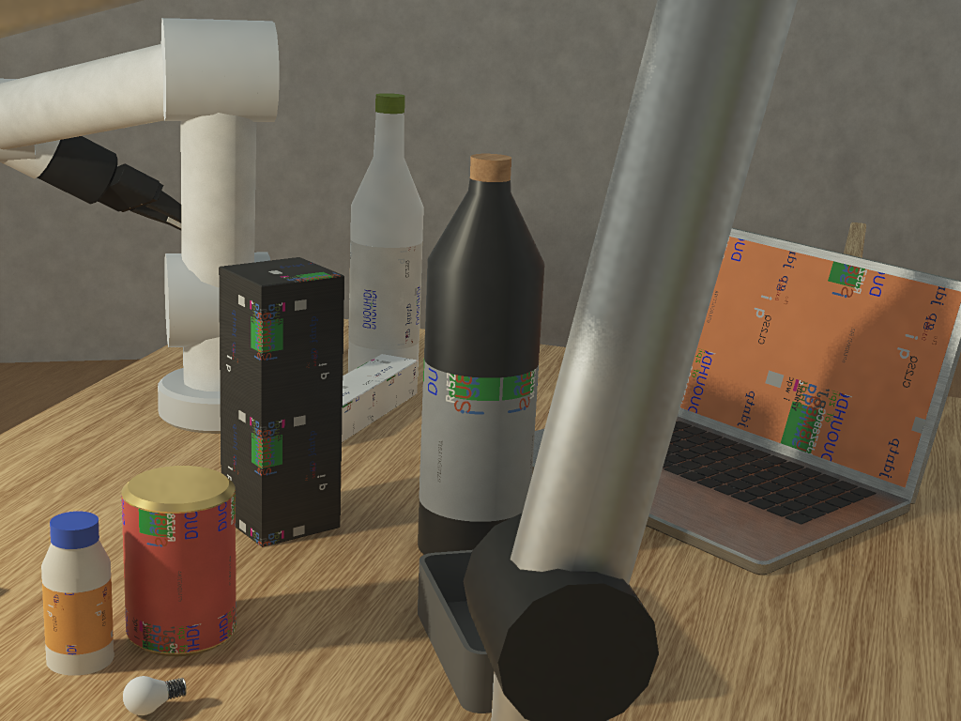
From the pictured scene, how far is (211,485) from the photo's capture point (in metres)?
0.937

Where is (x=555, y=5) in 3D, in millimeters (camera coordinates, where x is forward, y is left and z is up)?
(3927, -208, 989)

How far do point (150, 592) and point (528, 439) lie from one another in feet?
1.017

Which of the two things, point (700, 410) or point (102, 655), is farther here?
point (700, 410)

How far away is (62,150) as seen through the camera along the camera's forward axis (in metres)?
1.535

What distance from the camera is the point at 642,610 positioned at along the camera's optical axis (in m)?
0.671

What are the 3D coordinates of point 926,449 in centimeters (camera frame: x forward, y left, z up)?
(122.2, -38.6, -7.7)

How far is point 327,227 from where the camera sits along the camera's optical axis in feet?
13.007

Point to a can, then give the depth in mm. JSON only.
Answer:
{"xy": [179, 559], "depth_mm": 914}

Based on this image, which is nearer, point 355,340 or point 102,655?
point 102,655

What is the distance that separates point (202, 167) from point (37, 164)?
13.95 inches

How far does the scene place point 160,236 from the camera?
3862mm

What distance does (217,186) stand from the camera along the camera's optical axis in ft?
4.165

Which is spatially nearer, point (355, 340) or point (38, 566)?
point (38, 566)

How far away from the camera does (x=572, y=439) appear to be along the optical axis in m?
0.663

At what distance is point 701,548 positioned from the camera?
44.66 inches

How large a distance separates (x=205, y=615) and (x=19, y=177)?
3.051m

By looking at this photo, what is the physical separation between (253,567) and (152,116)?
18.48 inches
